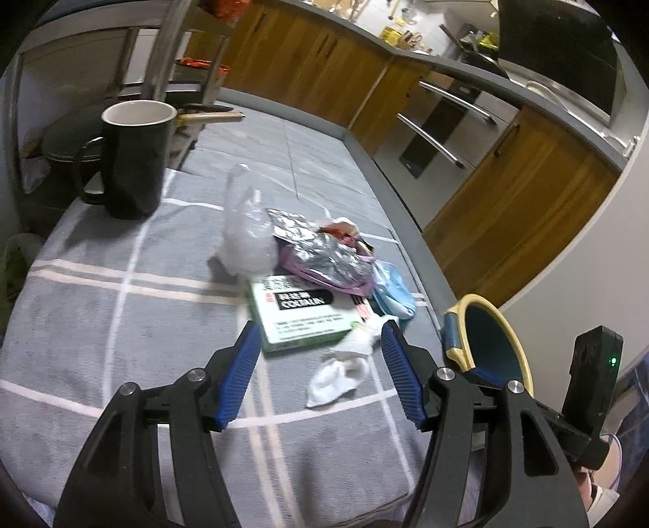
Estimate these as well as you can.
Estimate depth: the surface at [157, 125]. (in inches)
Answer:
6.2 inches from the camera.
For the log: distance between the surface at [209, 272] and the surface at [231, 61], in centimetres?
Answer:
I get 149.8 centimetres.
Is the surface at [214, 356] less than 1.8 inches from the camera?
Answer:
No.
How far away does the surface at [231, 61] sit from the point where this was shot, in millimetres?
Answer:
1016 millimetres.
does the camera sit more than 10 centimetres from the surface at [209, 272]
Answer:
Yes.
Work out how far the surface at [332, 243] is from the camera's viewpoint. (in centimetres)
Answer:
I'd estimate 26.3 centimetres.
